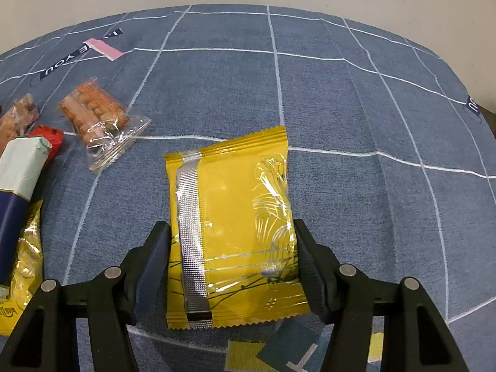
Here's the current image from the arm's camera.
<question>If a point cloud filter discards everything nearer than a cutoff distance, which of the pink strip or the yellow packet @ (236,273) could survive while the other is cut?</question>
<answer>The pink strip</answer>
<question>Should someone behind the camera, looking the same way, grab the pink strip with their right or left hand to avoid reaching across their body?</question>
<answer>Left</answer>
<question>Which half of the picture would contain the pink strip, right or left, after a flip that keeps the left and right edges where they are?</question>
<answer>Left</answer>
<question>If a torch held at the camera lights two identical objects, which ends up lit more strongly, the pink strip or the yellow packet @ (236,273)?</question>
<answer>The yellow packet</answer>
